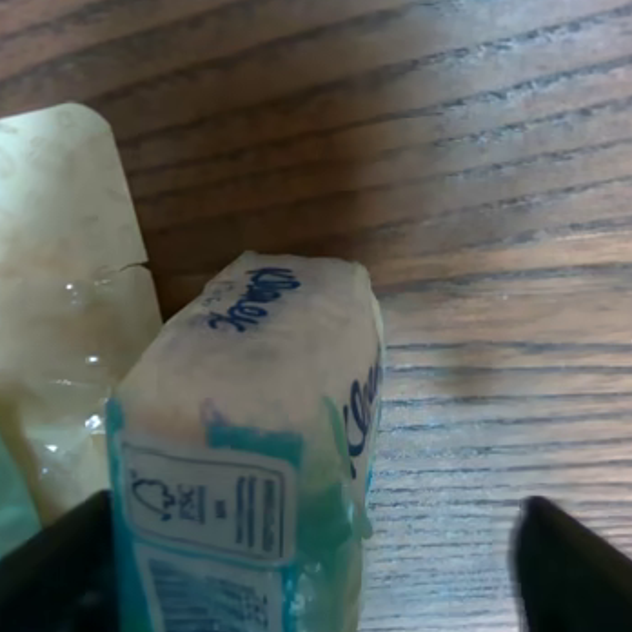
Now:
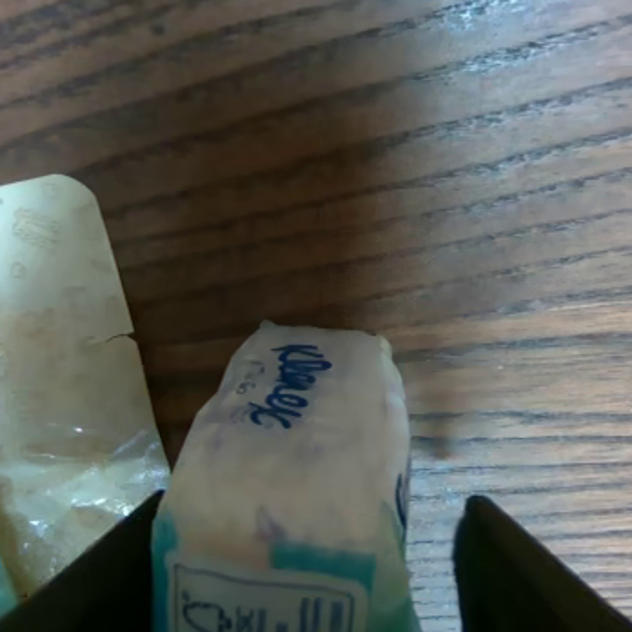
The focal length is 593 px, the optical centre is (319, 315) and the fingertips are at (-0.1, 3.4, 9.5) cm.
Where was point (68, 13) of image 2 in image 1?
out of view
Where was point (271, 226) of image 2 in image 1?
[281, 154]
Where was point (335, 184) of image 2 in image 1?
[344, 112]
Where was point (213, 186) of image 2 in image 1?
[225, 114]
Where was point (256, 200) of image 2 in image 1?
[267, 129]
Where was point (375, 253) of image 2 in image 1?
[383, 182]
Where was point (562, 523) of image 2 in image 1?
[562, 453]
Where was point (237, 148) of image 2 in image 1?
[248, 75]
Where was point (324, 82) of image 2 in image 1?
[335, 8]
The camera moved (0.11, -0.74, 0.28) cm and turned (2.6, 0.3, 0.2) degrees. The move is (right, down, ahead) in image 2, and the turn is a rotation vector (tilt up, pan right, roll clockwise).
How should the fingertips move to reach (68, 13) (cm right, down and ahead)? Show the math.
Same point in image 1: out of view, so can't triangulate
Estimated depth ≈ 8.5 cm
Right of the camera = (x - centre x) × depth / focal length = (68 - 319) × 8.5 / 593 = -3.6 cm
Down from the camera = (y - centre y) × depth / focal length = (13 - 315) × 8.5 / 593 = -4.3 cm
Offset = (right, down, depth) - fingertips = (-3.6, -4.3, 8.5) - (-0.1, 3.4, 9.5) = (-3.5, -7.7, -1.0) cm
Between the fingers? no
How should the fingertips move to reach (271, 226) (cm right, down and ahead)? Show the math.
Same point in image 1: (281, 154)
Lens distortion: small
Without the rotation = (281, 154) rotated by (-2.6, -0.3, -0.2) degrees = (278, 183)
Parallax in y = 183 - 226 = -43 px
Pixels from centre = 183 - 315 = -132 px
Depth = (focal length × move down - pixels from centre × move ahead) / parallax = (593 × (-0.74) - (-132) × 0.28) / (-43) = (-438.82 - (-36.96)) / (-43) = -401.86 / (-43) = 9.3 cm
Right of the camera = (x - centre x) × depth / focal length = (271 - 319) × 9.3 / 593 = -0.8 cm
Down from the camera = (y - centre y) × depth / focal length = (226 - 315) × 9.3 / 593 = -1.4 cm
Offset = (right, down, depth) - fingertips = (-0.8, -1.4, 9.3) - (-0.1, 3.4, 9.5) = (-0.7, -4.8, -0.2) cm
Between the fingers? no
